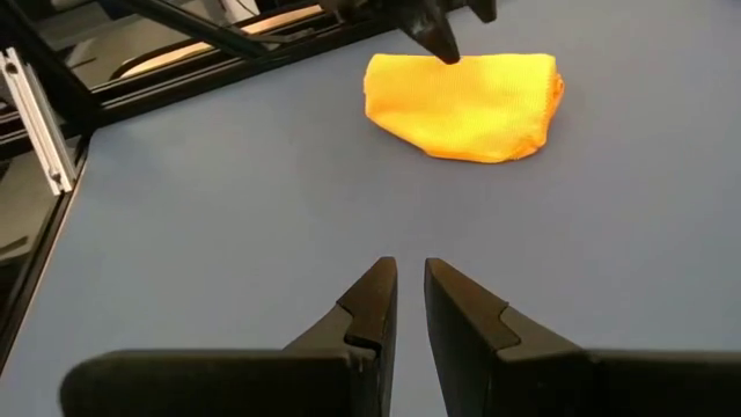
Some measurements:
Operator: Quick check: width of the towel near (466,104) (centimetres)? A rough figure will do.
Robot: 9 cm
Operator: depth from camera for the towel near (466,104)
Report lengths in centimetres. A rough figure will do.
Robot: 32 cm
